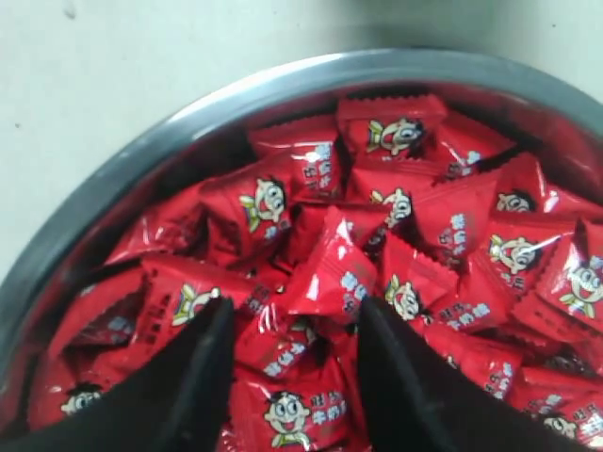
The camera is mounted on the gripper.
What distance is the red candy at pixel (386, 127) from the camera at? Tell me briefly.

The red candy at pixel (386, 127) has a depth from the camera of 129 millimeters.

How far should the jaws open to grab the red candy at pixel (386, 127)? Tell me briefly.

Side to side, the width of the red candy at pixel (386, 127) is about 27 millimeters.

